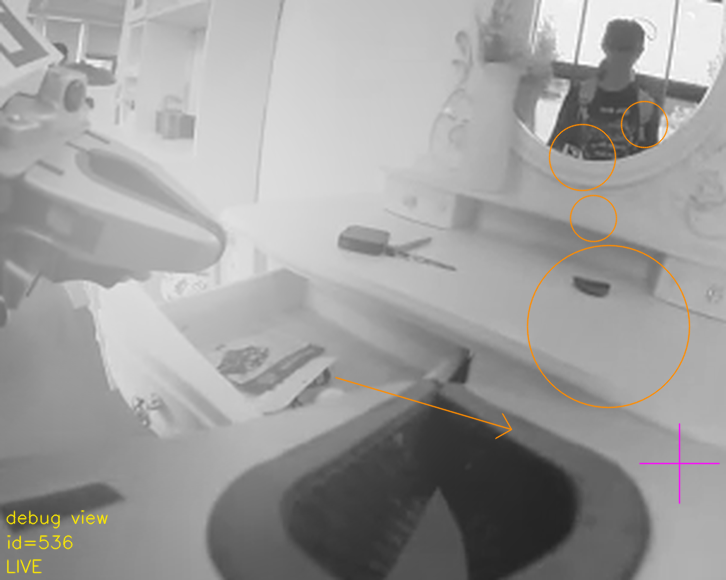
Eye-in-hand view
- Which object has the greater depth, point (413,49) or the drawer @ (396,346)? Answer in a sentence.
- My answer is point (413,49).
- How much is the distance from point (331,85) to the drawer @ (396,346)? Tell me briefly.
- Close to 81 centimeters.
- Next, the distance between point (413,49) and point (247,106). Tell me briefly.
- Straight line: 65 centimeters.
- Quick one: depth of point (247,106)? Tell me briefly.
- Roughly 114 centimeters.
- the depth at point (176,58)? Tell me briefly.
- Roughly 144 centimeters from the viewpoint.
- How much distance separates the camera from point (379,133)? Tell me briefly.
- Roughly 88 centimeters.
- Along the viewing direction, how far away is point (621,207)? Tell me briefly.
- Somewhere near 54 centimeters.
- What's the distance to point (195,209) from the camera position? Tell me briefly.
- Around 20 centimeters.
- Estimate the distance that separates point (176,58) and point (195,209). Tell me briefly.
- Looks like 179 centimeters.
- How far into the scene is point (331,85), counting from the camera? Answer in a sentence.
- It's 95 centimeters away.
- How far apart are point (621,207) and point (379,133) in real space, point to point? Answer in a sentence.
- I'd say 61 centimeters.
